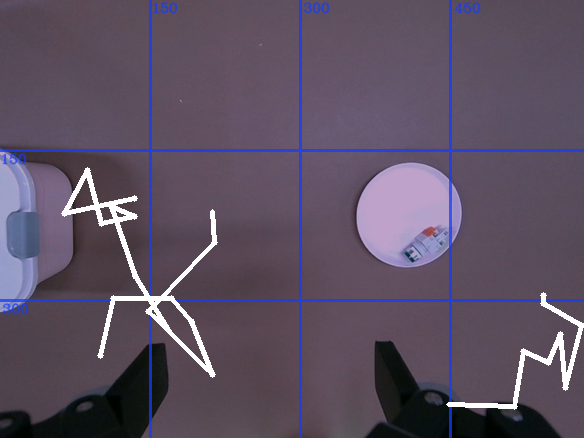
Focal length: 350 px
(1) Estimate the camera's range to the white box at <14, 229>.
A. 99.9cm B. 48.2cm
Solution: B
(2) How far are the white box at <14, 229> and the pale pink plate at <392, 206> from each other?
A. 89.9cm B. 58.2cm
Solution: B
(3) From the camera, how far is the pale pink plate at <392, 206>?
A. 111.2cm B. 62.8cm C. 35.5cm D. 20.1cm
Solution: B
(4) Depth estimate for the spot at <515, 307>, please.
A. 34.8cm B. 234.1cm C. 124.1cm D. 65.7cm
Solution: D
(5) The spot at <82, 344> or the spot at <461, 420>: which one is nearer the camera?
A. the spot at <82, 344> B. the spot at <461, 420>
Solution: B
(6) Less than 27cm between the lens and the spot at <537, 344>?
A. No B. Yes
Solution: A
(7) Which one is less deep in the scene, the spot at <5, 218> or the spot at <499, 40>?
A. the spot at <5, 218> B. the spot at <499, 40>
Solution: A
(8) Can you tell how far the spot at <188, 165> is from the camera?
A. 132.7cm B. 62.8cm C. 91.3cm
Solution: B
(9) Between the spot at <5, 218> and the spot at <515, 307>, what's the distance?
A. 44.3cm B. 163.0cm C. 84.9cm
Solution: C
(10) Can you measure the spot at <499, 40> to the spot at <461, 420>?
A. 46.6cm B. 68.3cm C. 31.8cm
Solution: B
